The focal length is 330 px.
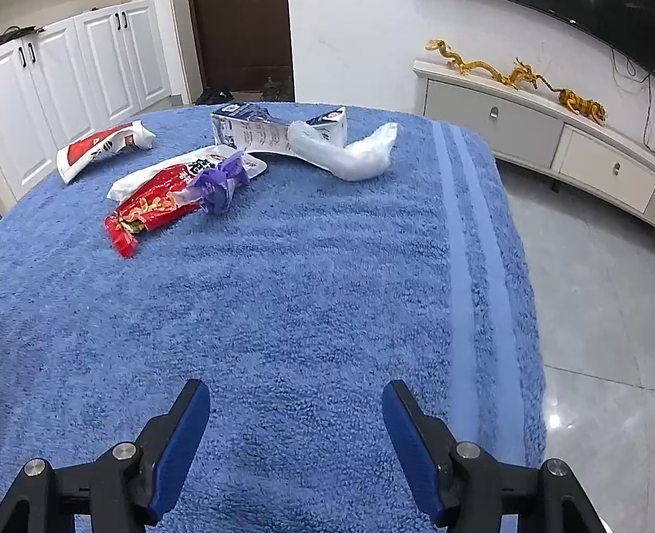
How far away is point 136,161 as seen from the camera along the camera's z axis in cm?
32.7

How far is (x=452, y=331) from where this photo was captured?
167 mm

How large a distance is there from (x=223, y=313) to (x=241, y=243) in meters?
0.058

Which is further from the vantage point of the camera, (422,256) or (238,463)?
(422,256)

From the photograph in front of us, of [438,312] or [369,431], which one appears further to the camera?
[438,312]

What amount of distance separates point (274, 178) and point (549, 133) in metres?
1.247

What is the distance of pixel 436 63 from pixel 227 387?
1509mm

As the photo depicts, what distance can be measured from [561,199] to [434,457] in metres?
1.558

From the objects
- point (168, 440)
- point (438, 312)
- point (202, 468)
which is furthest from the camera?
point (438, 312)

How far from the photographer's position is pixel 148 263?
0.204m

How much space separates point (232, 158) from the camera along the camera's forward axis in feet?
0.785

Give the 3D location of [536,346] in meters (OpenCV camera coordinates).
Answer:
(0.121, 0.041, 0.158)

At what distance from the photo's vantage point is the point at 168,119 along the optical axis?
0.424m

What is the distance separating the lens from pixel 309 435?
12.9 centimetres

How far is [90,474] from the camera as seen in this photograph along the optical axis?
0.180 ft

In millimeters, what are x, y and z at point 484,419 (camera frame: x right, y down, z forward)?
(76, 69, 131)

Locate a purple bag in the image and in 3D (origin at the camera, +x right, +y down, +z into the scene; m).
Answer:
[218, 185], at (-0.077, -0.060, 0.224)

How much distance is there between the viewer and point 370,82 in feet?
4.456
